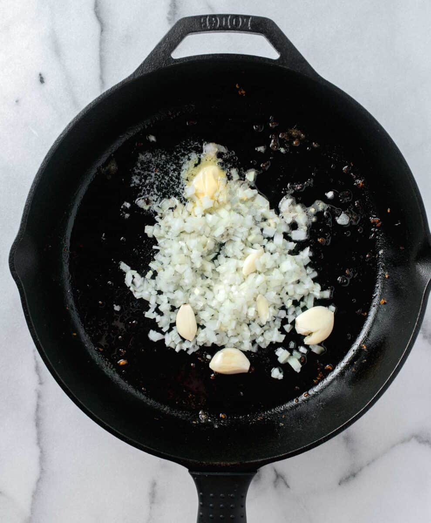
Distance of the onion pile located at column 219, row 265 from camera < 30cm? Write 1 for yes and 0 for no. 0
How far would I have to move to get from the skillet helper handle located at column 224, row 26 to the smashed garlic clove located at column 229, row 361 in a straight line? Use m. Roughly 0.248m
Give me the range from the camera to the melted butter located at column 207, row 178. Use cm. Roughly 61.3cm
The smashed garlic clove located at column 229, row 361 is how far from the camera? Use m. Roughly 0.613m
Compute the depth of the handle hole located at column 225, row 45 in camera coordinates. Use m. Roughly 0.641m
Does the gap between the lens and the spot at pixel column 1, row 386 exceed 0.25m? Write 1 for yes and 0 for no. 1
